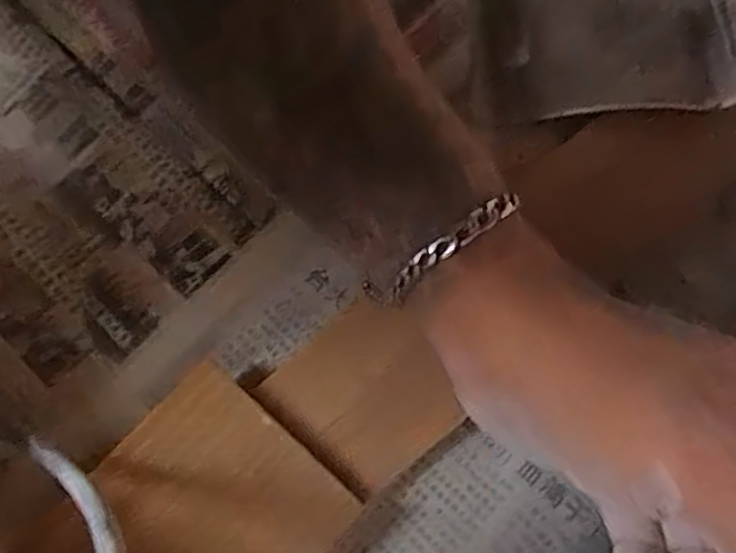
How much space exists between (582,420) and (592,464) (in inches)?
0.46

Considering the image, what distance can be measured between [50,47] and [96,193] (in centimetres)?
7.6

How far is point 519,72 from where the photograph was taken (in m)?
0.301

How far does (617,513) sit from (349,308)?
0.131m

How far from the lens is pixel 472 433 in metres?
0.254

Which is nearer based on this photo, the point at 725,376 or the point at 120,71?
the point at 725,376

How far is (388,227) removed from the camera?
0.717 feet

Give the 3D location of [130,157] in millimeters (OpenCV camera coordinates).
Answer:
(-102, -51, 285)

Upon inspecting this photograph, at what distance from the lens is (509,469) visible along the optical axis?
0.247 m

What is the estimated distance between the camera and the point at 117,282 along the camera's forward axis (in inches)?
10.56

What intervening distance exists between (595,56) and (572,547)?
0.211 m

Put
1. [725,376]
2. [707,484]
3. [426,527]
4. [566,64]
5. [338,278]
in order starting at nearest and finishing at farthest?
[707,484] < [725,376] < [426,527] < [338,278] < [566,64]

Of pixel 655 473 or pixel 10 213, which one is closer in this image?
pixel 655 473

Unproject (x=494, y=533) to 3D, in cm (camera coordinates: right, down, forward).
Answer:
(4.7, 9.6, 24.0)

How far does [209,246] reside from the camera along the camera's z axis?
27.3cm

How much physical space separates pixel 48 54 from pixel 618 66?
255 mm

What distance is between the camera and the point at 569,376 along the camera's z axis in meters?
0.179

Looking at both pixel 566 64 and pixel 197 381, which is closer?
pixel 197 381

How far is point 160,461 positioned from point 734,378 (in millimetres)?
188

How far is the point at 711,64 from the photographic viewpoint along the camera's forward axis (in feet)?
0.978

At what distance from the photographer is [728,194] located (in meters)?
0.288

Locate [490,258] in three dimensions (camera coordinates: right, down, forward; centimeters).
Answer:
(3.7, -0.5, 19.7)

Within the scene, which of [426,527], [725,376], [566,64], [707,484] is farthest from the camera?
[566,64]
